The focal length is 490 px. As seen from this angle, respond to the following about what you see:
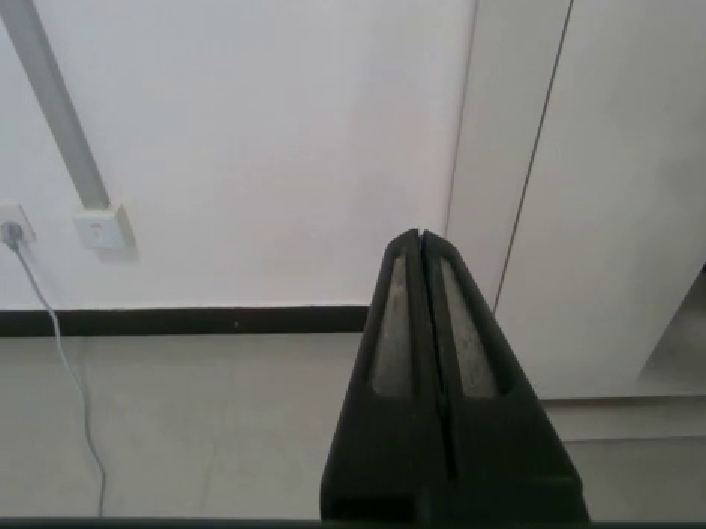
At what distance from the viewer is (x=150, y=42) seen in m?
0.569

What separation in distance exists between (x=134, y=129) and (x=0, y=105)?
152 millimetres

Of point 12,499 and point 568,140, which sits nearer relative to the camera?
point 568,140

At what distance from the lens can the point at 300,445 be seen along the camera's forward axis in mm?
713

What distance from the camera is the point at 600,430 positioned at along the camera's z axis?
735 millimetres

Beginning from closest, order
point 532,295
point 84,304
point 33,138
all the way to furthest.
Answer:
point 532,295
point 33,138
point 84,304

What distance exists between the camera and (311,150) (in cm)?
65.1

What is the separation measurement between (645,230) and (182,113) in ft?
1.800

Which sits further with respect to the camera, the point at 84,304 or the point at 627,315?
the point at 84,304

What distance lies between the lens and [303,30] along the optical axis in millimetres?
567

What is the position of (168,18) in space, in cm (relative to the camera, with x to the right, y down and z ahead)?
(-20.8, -27.7, 55.5)

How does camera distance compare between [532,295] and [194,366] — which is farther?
[194,366]

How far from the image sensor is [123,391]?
2.511 feet

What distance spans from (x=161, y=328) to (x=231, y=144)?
1.152 feet

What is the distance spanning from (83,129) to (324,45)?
0.323 m

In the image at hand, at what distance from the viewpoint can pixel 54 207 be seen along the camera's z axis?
0.687 metres

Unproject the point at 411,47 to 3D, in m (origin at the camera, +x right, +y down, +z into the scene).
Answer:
(0.070, -0.261, 0.578)

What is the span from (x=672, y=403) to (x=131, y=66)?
3.046 feet

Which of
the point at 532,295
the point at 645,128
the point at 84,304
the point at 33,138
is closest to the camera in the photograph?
the point at 645,128

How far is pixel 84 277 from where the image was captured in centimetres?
75.9

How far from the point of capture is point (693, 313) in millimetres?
749

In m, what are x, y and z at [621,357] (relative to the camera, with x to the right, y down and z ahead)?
(0.340, 0.118, 0.591)

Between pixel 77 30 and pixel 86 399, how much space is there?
0.521 m
